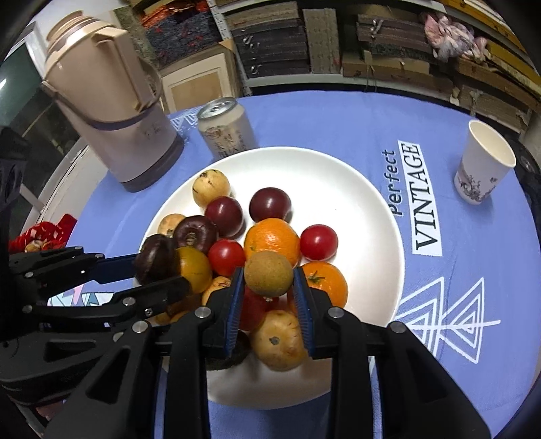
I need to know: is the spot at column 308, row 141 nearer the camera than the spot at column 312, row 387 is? nope
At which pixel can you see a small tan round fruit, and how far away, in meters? column 268, row 274, 0.106 meters
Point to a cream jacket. no cream jacket in view
